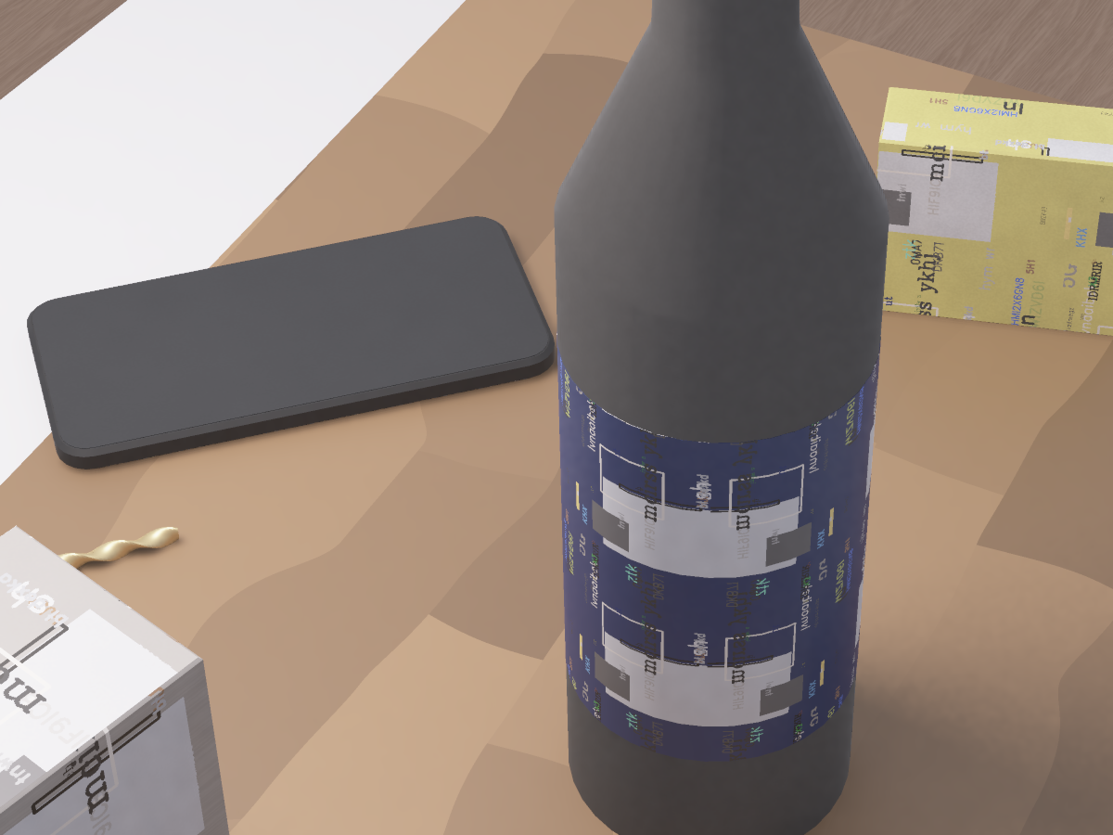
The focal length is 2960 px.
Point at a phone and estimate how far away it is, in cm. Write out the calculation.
Position in the image: (286, 341)
Opposite edges: (42, 390), (532, 288)
Size in pixels = √((532 − 42)² + (390 − 288)²) = 501 px
Physical size ≈ 15.5 cm
Depth = focal length × physical size / size in pixels = 2960 × 15.5 / 501 = 91.6 cm
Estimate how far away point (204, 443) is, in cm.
88.6
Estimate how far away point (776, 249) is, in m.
0.639
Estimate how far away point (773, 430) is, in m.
0.667
